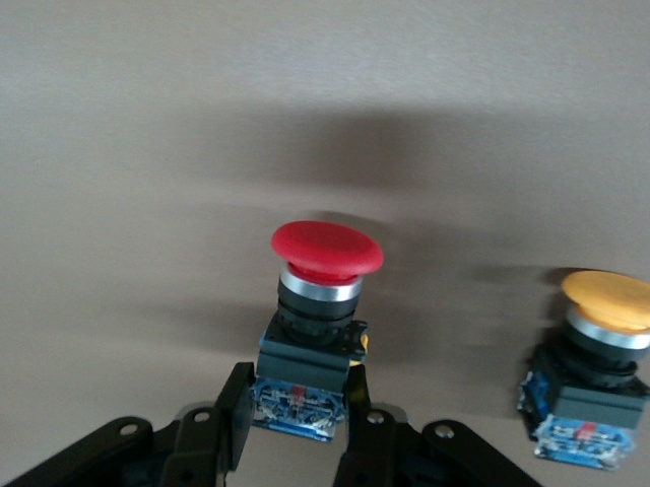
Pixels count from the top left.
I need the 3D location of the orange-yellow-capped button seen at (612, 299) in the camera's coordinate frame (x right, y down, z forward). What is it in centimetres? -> 11.0, 2.1, 15.0
